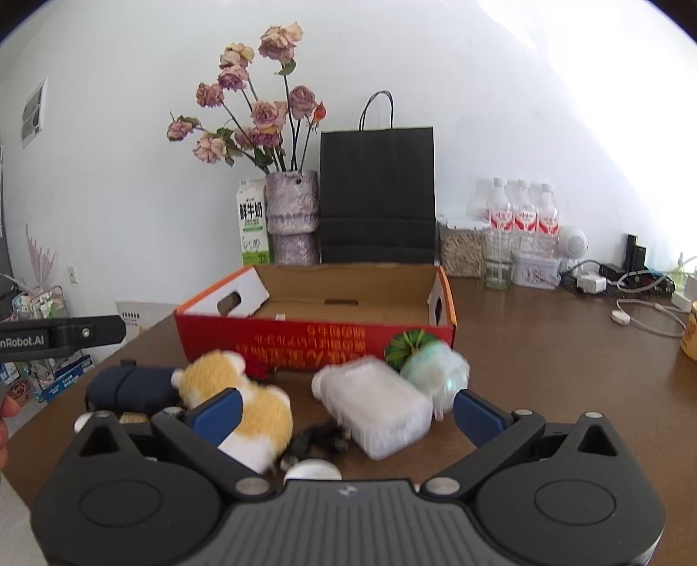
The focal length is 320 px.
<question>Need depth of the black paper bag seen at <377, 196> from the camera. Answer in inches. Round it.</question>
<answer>26 inches.</answer>
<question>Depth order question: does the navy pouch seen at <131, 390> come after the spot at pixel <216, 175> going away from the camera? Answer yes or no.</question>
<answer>No.</answer>
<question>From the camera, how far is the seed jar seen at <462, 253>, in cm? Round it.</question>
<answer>67 centimetres.</answer>
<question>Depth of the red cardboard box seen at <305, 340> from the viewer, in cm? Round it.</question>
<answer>34 centimetres.</answer>
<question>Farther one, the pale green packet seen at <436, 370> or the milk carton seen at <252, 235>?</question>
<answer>The milk carton.</answer>
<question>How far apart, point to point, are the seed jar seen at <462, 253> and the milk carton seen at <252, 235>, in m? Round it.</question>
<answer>0.51 metres.</answer>
